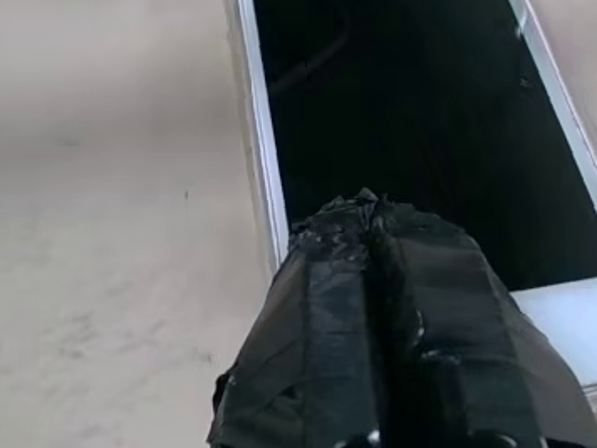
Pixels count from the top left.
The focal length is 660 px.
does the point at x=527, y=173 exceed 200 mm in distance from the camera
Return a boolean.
false
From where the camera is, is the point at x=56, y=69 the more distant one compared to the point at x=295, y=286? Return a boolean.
true
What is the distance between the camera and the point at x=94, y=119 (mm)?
131
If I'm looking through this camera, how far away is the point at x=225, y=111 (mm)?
128
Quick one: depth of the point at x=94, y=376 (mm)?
112
